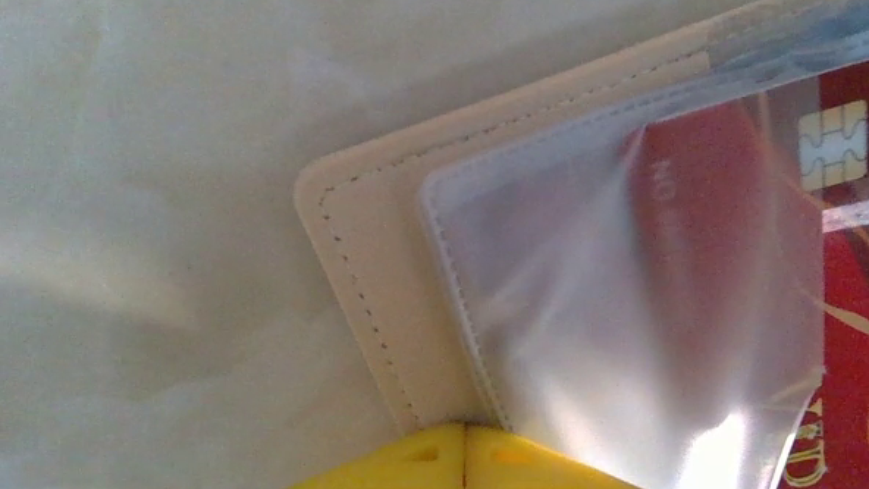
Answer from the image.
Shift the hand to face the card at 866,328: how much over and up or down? Move the gripper 6.9 centimeters to the right and 1.6 centimeters up.
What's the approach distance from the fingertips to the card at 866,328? About 1.3 centimeters.
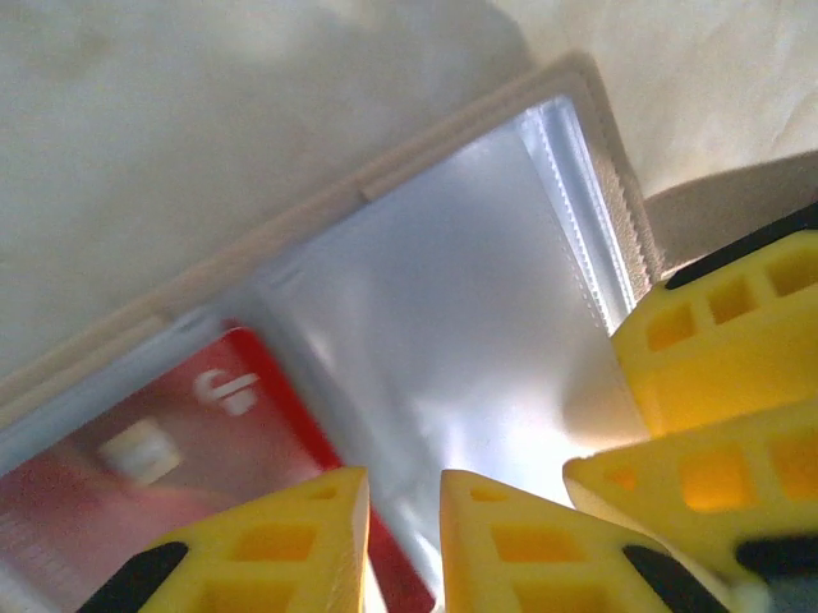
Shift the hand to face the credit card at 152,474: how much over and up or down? Move the gripper 4.9 centimeters to the left and 0.1 centimeters up.
